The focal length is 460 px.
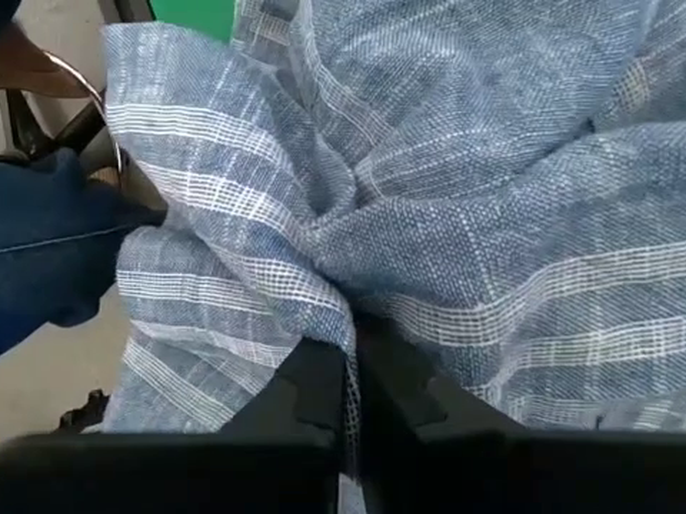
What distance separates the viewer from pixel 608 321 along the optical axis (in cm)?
10.1

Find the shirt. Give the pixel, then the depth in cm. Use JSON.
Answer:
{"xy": [336, 309], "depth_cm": 8.8}

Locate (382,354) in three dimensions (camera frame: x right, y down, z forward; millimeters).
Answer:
(7, 17, 80)

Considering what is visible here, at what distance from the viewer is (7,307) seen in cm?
28.8

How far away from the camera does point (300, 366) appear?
0.074m

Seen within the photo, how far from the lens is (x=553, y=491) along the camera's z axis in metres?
0.037

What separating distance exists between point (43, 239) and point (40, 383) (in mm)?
984

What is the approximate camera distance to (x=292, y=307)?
87mm

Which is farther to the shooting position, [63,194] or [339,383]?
[63,194]

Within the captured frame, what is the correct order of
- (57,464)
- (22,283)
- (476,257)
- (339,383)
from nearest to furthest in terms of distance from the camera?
(57,464) → (339,383) → (476,257) → (22,283)

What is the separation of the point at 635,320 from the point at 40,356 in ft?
4.108

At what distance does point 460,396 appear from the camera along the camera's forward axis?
0.216 ft

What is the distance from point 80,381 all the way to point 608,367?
120.5 centimetres

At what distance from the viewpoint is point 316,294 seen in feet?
0.289

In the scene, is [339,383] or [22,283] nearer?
[339,383]

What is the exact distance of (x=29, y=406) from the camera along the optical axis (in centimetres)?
106.7

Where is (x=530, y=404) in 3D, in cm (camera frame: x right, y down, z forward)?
(4.2, 3.3, 10.7)

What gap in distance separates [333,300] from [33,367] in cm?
124.8
